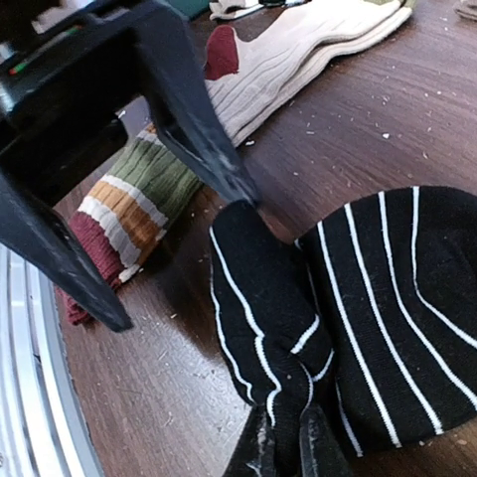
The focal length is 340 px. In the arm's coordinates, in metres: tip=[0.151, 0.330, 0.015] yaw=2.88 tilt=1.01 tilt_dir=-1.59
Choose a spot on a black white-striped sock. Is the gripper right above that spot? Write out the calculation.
Black white-striped sock: at (427, 298)
Where the gripper would land: (299, 417)
Error right in the image: about 0.045 m
Error up in the image: about 0.032 m
Image right, in the arm's axes = (cos(yaw), sin(yaw)) = (cos(2.88), sin(2.88)) = (-0.966, 0.259)
Image up, in the arm's axes = (-sin(yaw), cos(yaw)) = (-0.259, -0.966)
Move = error right * image right + error up * image up = 0.045 * (-0.966, 0.259) + 0.032 * (-0.259, -0.966) = (-0.052, -0.019) m
Goal = tip + move = (0.151, 0.330) + (-0.052, -0.019) = (0.099, 0.311) m
Distance to move = sqrt((-0.052)^2 + (-0.019)^2) = 0.055 m
Lined up (within 0.02 m)? 0.055 >= 0.02, so no
